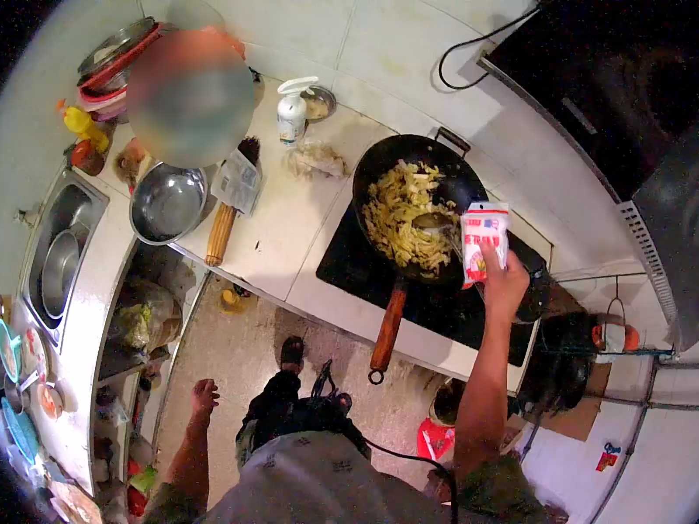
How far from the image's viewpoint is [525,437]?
1.338m

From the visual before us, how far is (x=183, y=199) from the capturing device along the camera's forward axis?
56.3 centimetres

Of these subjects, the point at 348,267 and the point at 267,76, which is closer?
the point at 348,267

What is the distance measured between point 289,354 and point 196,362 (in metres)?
0.549

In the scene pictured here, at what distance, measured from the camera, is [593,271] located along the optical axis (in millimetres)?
874

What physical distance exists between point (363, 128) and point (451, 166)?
284 millimetres

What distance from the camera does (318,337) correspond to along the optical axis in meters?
1.382

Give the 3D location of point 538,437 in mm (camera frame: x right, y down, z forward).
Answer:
(1476, 1403, 1395)

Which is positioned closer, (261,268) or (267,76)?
(261,268)

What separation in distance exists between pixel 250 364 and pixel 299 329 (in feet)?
1.172

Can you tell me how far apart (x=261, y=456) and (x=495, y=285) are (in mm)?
485

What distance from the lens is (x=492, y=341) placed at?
1.153 feet

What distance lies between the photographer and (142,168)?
0.539 meters

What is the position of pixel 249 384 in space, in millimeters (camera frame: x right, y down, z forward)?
(-566, 672, 1309)

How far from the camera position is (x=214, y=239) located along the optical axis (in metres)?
0.566

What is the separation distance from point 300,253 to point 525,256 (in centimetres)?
88.5

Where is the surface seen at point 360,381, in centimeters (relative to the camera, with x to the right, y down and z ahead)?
(5.6, 67.0, 140.9)

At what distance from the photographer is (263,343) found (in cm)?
137.1

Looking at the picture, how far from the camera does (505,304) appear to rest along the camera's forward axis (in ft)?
1.131

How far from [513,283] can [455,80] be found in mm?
444
